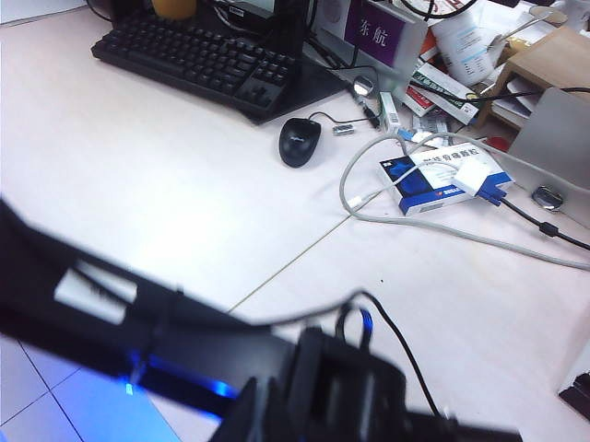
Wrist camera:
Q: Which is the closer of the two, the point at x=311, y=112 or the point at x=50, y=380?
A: The point at x=311, y=112
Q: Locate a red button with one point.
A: Not visible
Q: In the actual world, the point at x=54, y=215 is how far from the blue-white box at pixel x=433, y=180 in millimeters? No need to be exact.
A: 534 millimeters
